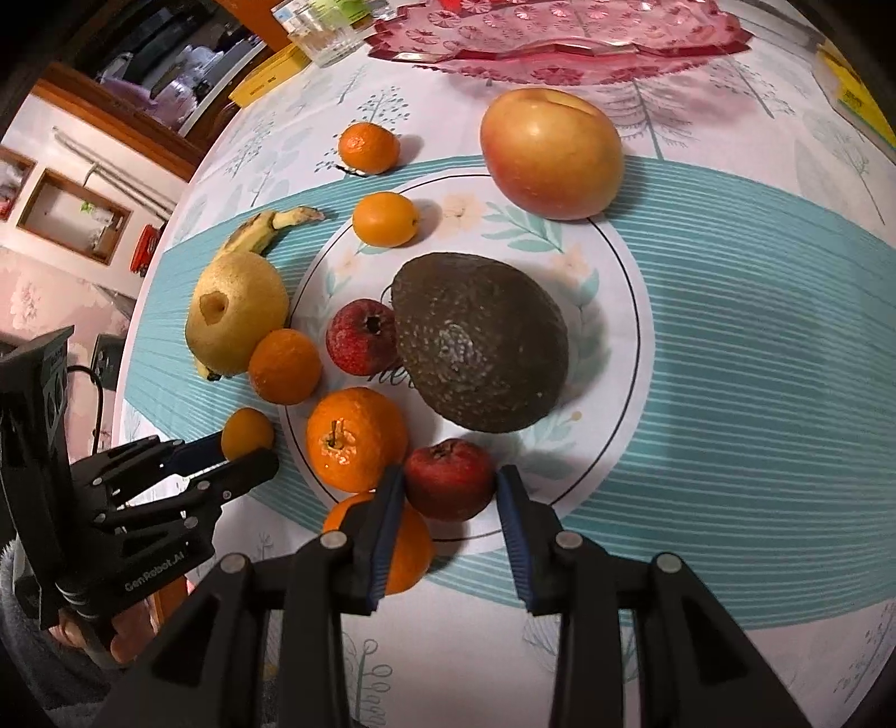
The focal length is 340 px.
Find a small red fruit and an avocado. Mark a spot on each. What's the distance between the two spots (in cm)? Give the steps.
Small red fruit: at (448, 478), depth ~ 10.9 cm
Avocado: at (476, 348), depth ~ 9.6 cm
Difference across the image ~ 4.2 cm
Depth difference = 10.9 - 9.6 = 1.3 cm
Straight-line distance = sqrt(difference across the image**2 + depth difference**2) = sqrt(4.2**2 + 1.3**2) = 4.4 cm
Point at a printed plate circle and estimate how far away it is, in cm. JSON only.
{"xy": [616, 292], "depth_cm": 13.2}
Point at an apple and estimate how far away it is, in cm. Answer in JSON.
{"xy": [552, 153], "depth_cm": 9.9}
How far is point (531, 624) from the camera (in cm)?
11.9
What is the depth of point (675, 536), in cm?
10.6
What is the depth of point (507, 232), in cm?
15.6
